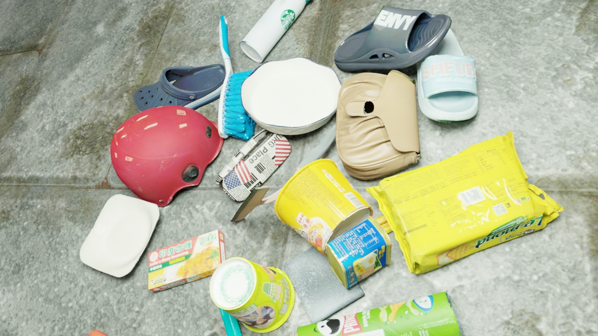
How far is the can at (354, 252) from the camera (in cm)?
66.0
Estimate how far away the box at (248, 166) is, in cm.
86.3
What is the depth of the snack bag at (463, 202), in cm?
65.8
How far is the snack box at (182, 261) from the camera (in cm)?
81.9
